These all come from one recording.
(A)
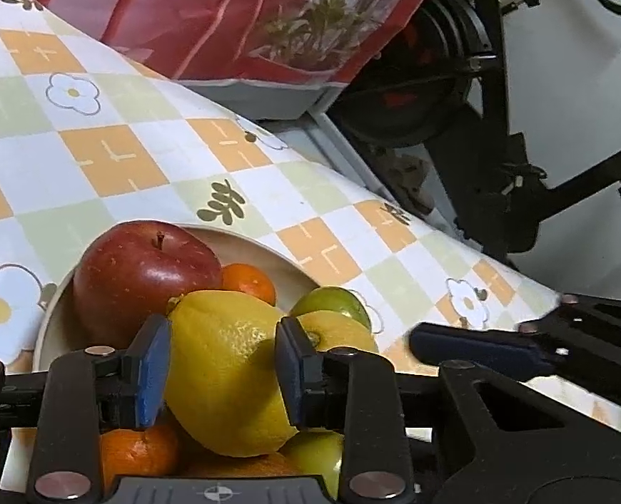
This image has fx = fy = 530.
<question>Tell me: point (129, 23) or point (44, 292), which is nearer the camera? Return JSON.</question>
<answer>{"result": "point (44, 292)"}</answer>
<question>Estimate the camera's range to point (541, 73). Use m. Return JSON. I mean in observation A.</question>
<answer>{"result_m": 1.44}</answer>
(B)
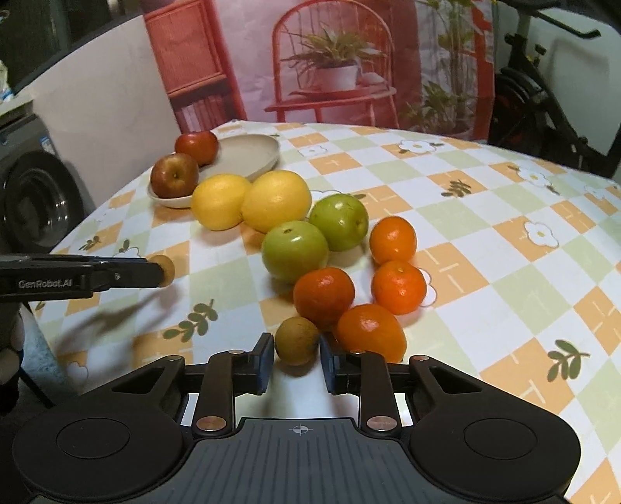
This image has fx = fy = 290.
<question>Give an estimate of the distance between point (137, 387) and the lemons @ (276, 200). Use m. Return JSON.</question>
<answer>{"result_m": 0.19}</answer>
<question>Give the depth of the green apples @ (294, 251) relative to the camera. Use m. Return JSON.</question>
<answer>{"result_m": 0.19}</answer>
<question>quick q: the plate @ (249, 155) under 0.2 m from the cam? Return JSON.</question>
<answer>{"result": false}</answer>
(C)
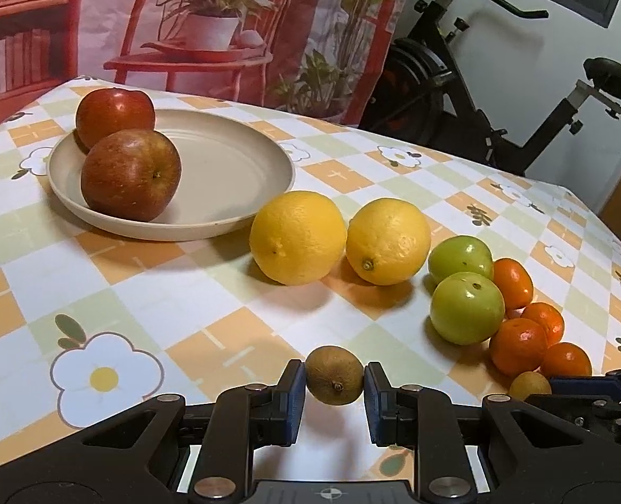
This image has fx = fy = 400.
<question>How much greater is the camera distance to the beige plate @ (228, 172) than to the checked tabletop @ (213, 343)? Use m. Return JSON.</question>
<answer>{"result_m": 0.13}</answer>
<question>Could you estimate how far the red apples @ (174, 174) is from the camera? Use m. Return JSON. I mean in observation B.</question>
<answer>{"result_m": 0.32}</answer>
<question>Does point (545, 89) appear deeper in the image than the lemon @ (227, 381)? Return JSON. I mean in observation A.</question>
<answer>{"result": true}</answer>
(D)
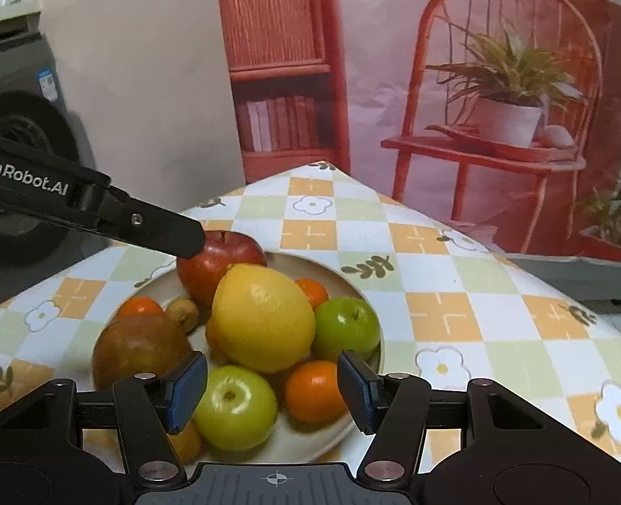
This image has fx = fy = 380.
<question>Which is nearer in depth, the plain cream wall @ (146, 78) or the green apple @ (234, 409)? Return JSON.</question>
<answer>{"result": "green apple"}</answer>
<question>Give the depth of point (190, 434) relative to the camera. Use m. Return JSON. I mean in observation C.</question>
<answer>{"result_m": 0.09}</answer>
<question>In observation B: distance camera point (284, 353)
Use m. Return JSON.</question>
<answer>{"result_m": 0.15}</answer>
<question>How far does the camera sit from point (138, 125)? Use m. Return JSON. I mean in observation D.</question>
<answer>{"result_m": 1.02}</answer>
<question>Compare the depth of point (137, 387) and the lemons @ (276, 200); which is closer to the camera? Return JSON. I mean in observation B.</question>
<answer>{"result": "point (137, 387)"}</answer>
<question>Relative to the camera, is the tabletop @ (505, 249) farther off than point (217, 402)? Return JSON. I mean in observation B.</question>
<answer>{"result": true}</answer>
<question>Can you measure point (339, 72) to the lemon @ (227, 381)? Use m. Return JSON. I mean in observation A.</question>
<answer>{"result_m": 1.24}</answer>
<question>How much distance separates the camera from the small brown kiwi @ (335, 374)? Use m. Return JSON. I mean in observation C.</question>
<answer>{"result_m": 0.14}</answer>
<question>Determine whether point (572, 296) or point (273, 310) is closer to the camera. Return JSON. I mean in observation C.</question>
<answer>{"result": "point (273, 310)"}</answer>
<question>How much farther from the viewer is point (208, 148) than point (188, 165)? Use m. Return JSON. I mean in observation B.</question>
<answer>{"result_m": 0.07}</answer>
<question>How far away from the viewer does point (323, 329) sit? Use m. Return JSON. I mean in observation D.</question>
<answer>{"result_m": 0.22}</answer>
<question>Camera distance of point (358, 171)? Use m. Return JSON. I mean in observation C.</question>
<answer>{"result_m": 0.41}</answer>
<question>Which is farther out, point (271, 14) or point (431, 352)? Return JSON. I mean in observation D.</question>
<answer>{"result": "point (271, 14)"}</answer>
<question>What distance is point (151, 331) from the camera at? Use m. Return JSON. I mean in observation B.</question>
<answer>{"result_m": 0.21}</answer>
